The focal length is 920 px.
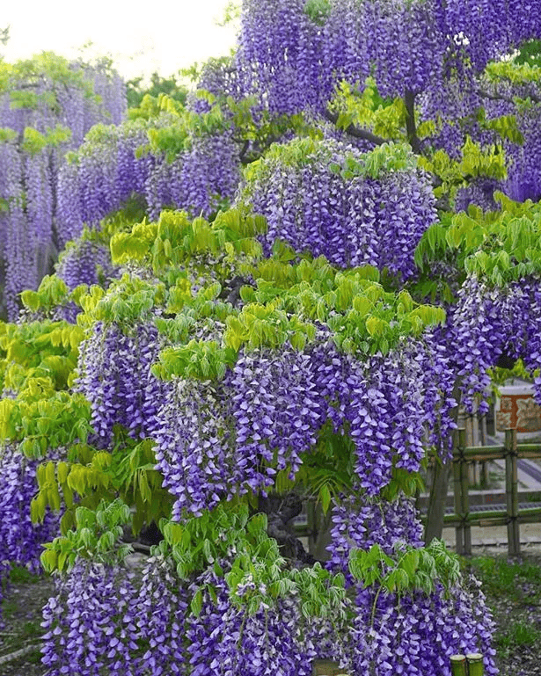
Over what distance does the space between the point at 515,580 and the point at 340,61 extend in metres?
5.95

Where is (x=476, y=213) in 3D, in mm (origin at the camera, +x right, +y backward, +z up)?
(1421, -6353, 862)

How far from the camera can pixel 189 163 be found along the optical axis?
720cm

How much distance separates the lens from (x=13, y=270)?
40.3 feet

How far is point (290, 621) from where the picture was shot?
4.18m

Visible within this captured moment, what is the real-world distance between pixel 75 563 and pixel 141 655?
362 centimetres

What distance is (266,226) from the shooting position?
18.6 ft

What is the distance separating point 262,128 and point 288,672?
478cm

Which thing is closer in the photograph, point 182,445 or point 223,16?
point 182,445

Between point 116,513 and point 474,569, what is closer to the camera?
point 116,513

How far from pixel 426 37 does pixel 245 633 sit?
15.4 feet

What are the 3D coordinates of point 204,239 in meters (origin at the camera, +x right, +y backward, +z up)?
(-0.38, -5.35, 0.57)

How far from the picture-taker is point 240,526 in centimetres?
454

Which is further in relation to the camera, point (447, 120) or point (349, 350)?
point (447, 120)

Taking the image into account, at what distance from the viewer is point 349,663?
4.35 m

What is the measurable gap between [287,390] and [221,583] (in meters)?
0.97

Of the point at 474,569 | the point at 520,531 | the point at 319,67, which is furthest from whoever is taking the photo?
the point at 520,531

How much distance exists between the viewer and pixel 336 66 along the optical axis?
6.84 metres

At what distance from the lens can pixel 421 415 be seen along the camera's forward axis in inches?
180

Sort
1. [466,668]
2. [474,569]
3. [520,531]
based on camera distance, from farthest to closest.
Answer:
[520,531]
[474,569]
[466,668]

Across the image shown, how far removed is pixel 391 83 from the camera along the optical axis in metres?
6.89

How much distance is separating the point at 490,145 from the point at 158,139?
2.79m

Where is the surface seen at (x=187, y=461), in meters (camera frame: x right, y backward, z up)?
(-0.39, -4.34, -0.58)
